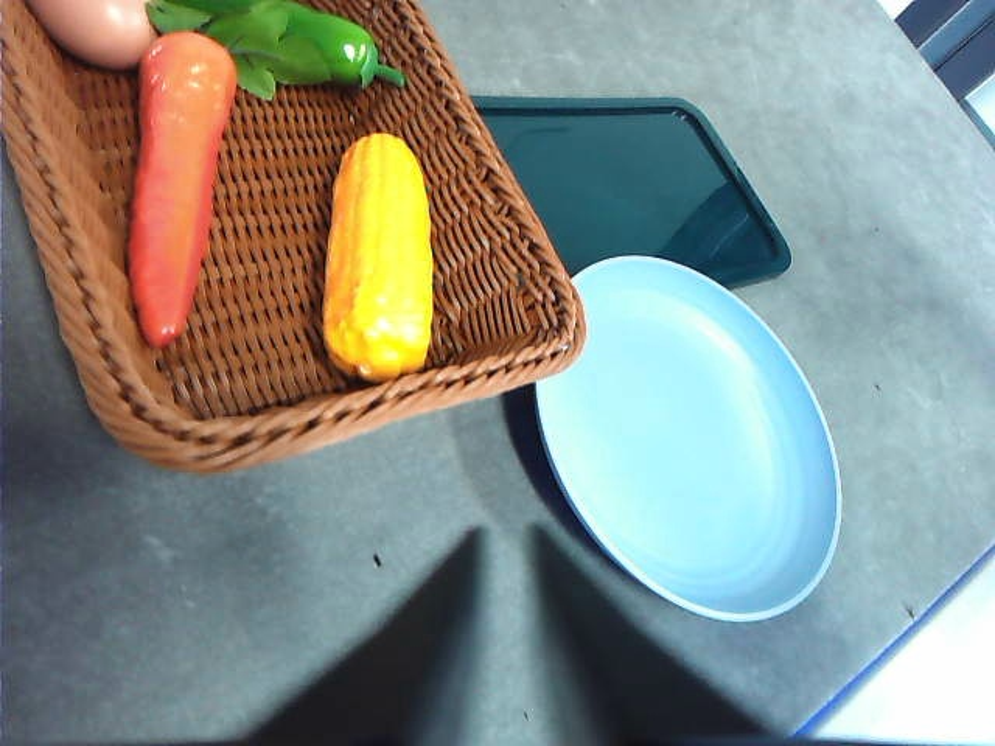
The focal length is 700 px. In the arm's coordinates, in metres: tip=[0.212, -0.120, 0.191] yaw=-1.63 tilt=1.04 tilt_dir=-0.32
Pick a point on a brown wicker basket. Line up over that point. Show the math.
Brown wicker basket: pixel (246, 392)
Going straight down, the gripper lands at: (318, 718)
Error right in the image ~ -0.051 m
Error up in the image ~ 0.111 m
Image right, in the arm's axes = (cos(yaw), sin(yaw)) = (cos(-1.63), sin(-1.63)) = (-0.059, -0.998)
Image up, in the arm's axes = (-sin(yaw), cos(yaw)) = (0.998, -0.059)
Move = error right * image right + error up * image up = -0.051 * (-0.059, -0.998) + 0.111 * (0.998, -0.059) = (0.114, 0.044) m
Goal = tip + move = (0.212, -0.120) + (0.114, 0.044) = (0.326, -0.076) m
Distance to move = sqrt(0.114**2 + 0.044**2) = 0.122 m
Lined up already (within 0.02 m)? 0.122 >= 0.02, so no
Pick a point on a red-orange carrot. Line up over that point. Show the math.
Red-orange carrot: pixel (188, 76)
Going straight down, the gripper lands at: (318, 718)
Error right in the image ~ -0.102 m
Error up in the image ~ 0.222 m
Image right, in the arm's axes = (cos(yaw), sin(yaw)) = (cos(-1.63), sin(-1.63)) = (-0.059, -0.998)
Image up, in the arm's axes = (-sin(yaw), cos(yaw)) = (0.998, -0.059)
Move = error right * image right + error up * image up = -0.102 * (-0.059, -0.998) + 0.222 * (0.998, -0.059) = (0.228, 0.089) m
Goal = tip + move = (0.212, -0.120) + (0.228, 0.089) = (0.440, -0.031) m
Distance to move = sqrt(0.228**2 + 0.089**2) = 0.245 m
Lined up already (within 0.02 m)? 0.245 >= 0.02, so no
